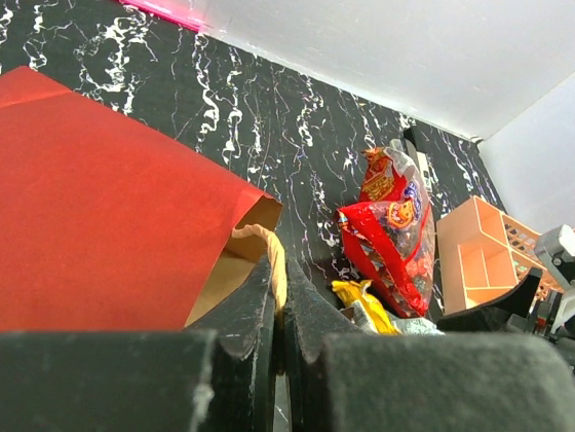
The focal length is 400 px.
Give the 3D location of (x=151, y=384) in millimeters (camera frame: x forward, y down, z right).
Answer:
(31, 13, -10)

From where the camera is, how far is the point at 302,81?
772mm

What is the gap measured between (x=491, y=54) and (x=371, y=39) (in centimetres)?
27.7

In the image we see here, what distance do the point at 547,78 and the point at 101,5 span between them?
36.89 inches

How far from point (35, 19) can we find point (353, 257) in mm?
527

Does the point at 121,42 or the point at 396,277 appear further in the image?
the point at 121,42

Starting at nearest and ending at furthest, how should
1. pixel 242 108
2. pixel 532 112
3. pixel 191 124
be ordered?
pixel 191 124
pixel 242 108
pixel 532 112

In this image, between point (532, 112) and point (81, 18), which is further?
point (532, 112)

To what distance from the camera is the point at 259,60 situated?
2.419ft

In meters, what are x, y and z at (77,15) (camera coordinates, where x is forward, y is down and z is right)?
(0.565, -0.286, -0.301)

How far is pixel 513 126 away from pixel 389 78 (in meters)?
0.388

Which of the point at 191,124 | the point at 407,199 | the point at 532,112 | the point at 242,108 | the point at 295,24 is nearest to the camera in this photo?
the point at 407,199

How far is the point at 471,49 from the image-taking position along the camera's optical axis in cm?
82.6

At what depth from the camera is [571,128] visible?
2.883 feet

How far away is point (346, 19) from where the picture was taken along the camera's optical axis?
0.735 meters

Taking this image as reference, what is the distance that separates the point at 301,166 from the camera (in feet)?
2.084

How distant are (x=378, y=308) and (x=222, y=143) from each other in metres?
0.308

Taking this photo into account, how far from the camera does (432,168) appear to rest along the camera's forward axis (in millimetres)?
846

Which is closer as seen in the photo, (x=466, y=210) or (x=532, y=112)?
(x=466, y=210)

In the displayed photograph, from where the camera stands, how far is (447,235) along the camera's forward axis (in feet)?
2.297

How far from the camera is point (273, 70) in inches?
29.30

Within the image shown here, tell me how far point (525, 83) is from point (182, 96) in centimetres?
79.0

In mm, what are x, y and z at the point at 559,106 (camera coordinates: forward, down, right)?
(914, -251, 624)
